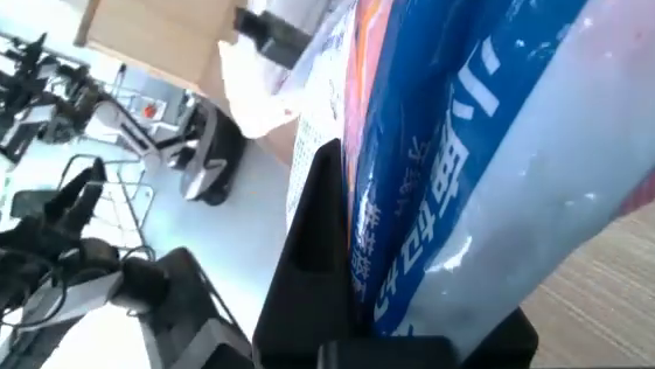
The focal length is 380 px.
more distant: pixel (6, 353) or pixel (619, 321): pixel (6, 353)
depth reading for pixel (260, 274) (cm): 167
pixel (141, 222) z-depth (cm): 290
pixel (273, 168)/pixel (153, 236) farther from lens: pixel (153, 236)
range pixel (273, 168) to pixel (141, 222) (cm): 161
